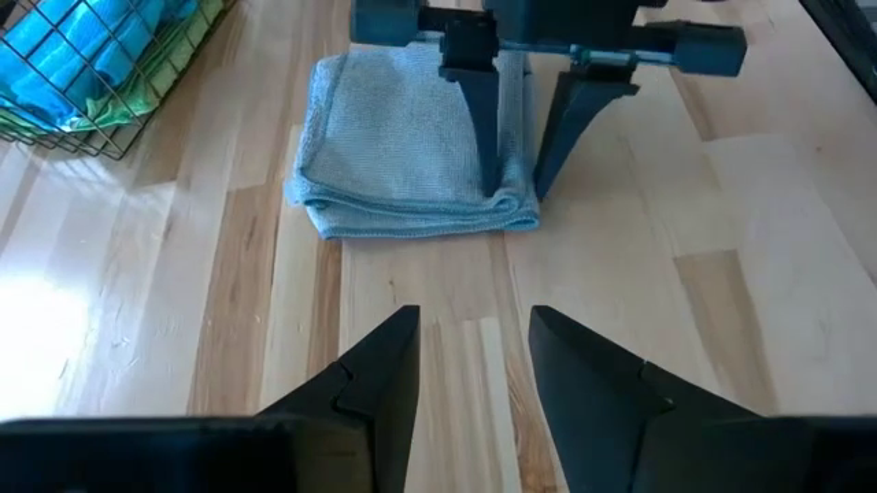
Input: how much sideways and how much vertical for the gripper to target the basket at column 99, row 55
A: right: 25.1 cm, down: 7.9 cm B: right: 25.1 cm, up: 7.9 cm C: left: 25.1 cm, down: 7.9 cm D: left: 25.1 cm, up: 7.9 cm
Output: D
Input: The light blue towel at column 385, row 182, left of the hand or right of it?
A: left B: right
Output: A
Input: How far ahead along the tool axis is the light blue towel at column 385, row 182 from the TCP?
A: 6.5 cm B: 17.6 cm C: 10.7 cm D: 29.0 cm
Output: B
Input: How far is it, along the gripper's heading, from the fingertips to the basket at column 99, row 55?
A: 6.2 cm B: 23.9 cm C: 46.8 cm D: 12.2 cm
Output: B
